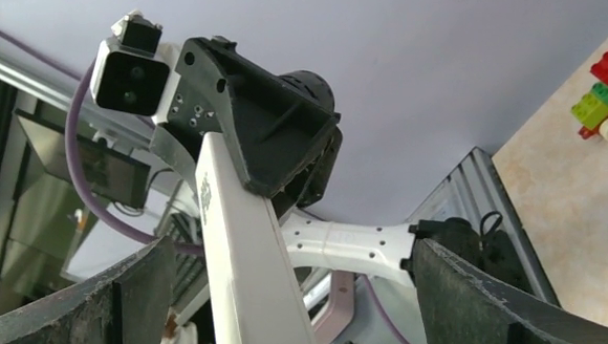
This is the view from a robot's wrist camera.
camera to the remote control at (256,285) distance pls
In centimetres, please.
15.1 centimetres or so.
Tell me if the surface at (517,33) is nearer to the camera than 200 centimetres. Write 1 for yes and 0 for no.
1
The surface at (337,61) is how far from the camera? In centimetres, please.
73.5 centimetres or so.
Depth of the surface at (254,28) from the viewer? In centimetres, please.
About 71.5 centimetres from the camera.
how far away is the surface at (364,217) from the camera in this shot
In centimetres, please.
That's 91.0 centimetres.
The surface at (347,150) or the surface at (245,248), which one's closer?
The surface at (245,248) sits closer.
